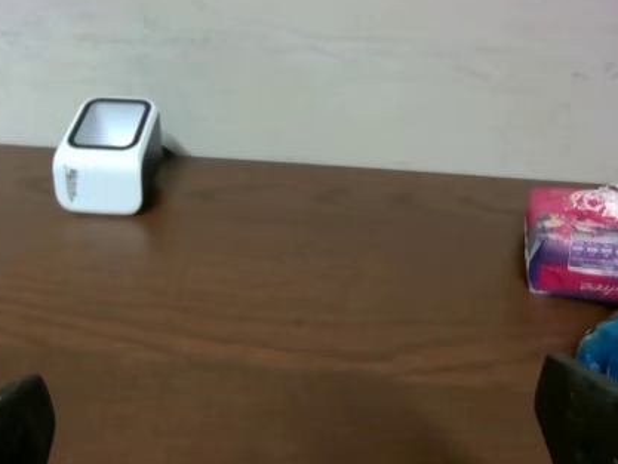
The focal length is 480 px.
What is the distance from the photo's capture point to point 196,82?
56.8 centimetres

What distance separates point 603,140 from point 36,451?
25.91 inches

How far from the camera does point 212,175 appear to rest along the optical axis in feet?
1.877

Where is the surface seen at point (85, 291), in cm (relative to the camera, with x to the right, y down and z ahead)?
(-17.9, 4.7, 37.3)

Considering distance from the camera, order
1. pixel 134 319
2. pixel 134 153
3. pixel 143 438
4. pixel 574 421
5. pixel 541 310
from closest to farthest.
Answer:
pixel 574 421 < pixel 143 438 < pixel 134 319 < pixel 541 310 < pixel 134 153

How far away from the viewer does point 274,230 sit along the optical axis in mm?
475

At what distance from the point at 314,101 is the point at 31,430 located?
0.533m

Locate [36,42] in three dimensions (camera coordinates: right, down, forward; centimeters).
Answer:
(-32.6, -22.7, 55.2)

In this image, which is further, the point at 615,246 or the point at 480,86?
the point at 480,86

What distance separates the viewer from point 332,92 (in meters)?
0.568

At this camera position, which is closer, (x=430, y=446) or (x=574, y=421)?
(x=574, y=421)

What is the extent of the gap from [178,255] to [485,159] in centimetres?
39.4

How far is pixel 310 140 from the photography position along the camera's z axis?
599mm

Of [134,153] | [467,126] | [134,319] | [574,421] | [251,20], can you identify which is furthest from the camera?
[467,126]

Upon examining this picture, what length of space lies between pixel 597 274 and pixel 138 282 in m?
0.362

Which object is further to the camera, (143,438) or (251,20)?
(251,20)

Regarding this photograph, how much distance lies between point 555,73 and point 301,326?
42.0 cm

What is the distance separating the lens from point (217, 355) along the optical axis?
32.6 cm

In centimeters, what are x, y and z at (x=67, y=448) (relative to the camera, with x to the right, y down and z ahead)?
(-13.4, 12.0, 25.7)

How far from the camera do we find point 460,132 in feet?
1.926

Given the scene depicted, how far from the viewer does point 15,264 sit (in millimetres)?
397

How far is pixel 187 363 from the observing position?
317 mm

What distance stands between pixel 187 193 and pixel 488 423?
1.225ft
